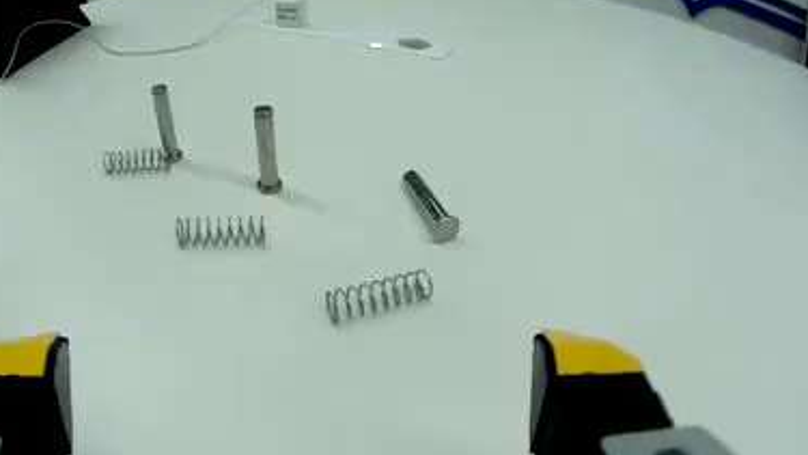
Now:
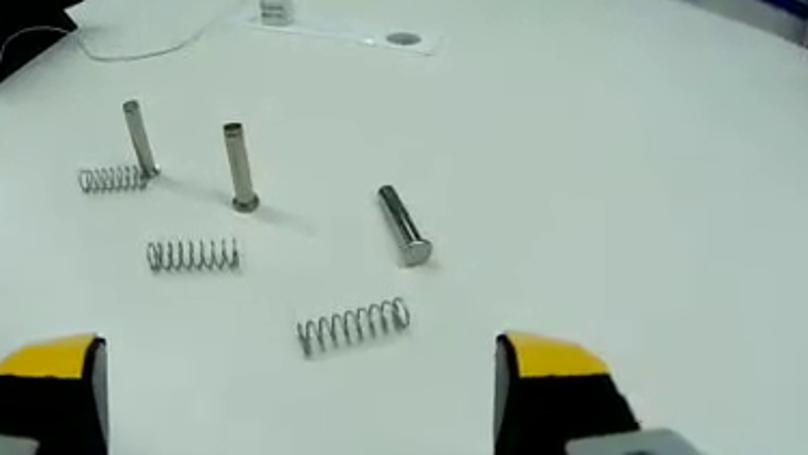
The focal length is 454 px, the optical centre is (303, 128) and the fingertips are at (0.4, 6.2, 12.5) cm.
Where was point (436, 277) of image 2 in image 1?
[464, 251]
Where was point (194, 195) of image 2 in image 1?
[217, 177]
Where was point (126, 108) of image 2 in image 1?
[153, 91]
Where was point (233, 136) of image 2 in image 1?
[263, 118]
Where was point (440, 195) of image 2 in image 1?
[460, 181]
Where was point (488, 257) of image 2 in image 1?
[508, 236]
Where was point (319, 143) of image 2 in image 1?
[340, 133]
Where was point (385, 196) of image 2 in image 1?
[410, 180]
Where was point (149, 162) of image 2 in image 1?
[174, 145]
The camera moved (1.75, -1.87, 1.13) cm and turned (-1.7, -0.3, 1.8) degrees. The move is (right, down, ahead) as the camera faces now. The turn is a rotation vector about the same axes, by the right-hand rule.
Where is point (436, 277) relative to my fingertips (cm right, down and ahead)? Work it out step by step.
Same point in image 1: (464, 251)
Lens distortion: small
With the camera's turn undone = (464, 251) rotated by (1.7, 0.3, -1.8) degrees = (469, 232)
Disparity in y = 232 - 277 = -45 px
Pixels from centre = 232 - 128 = 104 px
Depth = (focal length * move down - pixels from centre * move ahead) / disparity = (454 * (-1.87) - 104 * 1.13) / (-45) = (-848.98 - 117.52) / (-45) = -966.5 / (-45) = 21.5 cm
Right of the camera ≈ 6.8 cm
Down from the camera ≈ 7.6 cm
Offset = (right, down, depth) - fingertips = (6.8, 7.6, 21.5) - (0.4, 6.2, 12.5) = (6.4, 1.4, 9.0) cm
Is that point where the fingertips would close? no
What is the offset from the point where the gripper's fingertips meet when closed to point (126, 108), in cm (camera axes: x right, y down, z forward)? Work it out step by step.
Same point in image 1: (153, 91)
Lens distortion: too large to triangulate
Estimated depth ≈ 28.9 cm
Right of the camera ≈ -11.9 cm
Down from the camera ≈ -1.3 cm
Offset = (right, down, depth) - fingertips = (-11.9, -1.3, 28.9) - (0.4, 6.2, 12.5) = (-12.3, -7.5, 16.4) cm
Is that point where the fingertips would close? no
